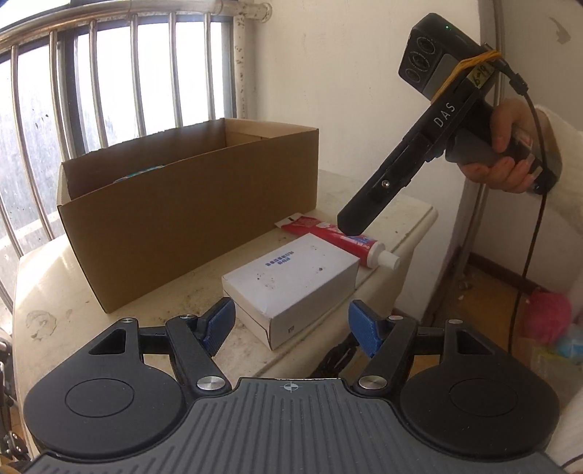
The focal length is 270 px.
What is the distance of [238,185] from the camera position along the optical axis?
0.273 meters

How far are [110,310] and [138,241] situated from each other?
0.074 m

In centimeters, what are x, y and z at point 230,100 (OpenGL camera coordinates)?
(-24.1, 50.9, -92.1)

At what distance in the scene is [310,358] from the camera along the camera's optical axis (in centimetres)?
18.0

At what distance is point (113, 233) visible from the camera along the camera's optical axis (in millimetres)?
192

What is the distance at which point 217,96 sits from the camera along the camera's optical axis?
863 millimetres

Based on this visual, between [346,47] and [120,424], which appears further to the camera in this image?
[346,47]

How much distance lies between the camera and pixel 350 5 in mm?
565

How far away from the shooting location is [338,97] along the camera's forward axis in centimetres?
75.3

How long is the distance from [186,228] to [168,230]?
0.064 ft

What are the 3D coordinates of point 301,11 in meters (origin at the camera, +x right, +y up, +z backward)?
(0.025, 0.742, -0.675)

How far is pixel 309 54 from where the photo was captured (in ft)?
2.445

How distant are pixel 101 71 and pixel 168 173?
739 mm

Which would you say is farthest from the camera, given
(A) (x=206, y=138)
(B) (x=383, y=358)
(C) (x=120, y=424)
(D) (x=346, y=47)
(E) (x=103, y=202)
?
(D) (x=346, y=47)

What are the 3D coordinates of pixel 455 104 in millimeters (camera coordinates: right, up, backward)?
(95, 77, -125)

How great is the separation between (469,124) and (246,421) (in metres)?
0.195

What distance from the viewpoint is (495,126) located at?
0.434ft

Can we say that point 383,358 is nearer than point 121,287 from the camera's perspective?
Yes

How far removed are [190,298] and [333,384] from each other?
19.9 centimetres

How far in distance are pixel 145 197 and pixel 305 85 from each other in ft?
2.576

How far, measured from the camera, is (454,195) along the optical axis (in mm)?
605

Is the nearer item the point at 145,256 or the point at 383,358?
the point at 383,358

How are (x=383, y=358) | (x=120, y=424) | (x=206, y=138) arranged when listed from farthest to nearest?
(x=206, y=138), (x=383, y=358), (x=120, y=424)
